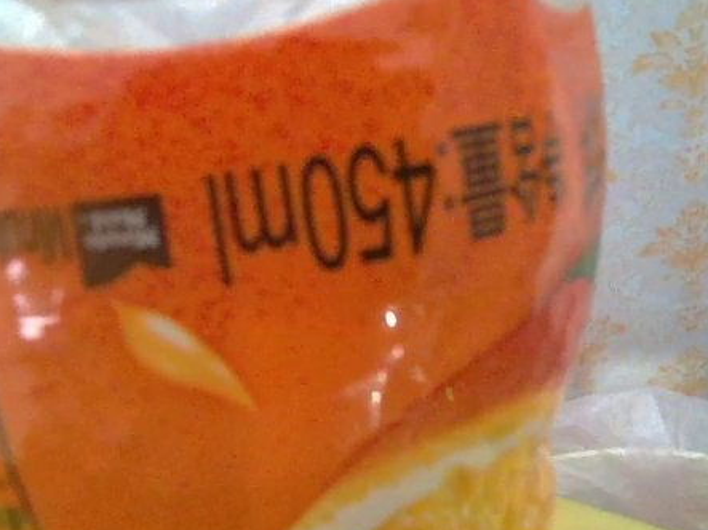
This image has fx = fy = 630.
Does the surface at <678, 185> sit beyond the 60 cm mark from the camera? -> No.
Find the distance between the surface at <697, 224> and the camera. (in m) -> 0.398 m.
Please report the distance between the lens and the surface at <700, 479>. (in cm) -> 28.6 cm.
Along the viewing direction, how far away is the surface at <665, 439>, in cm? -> 28.9 cm.
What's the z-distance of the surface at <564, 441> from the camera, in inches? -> 11.8 in.
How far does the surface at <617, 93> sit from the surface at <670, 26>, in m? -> 0.038 m.
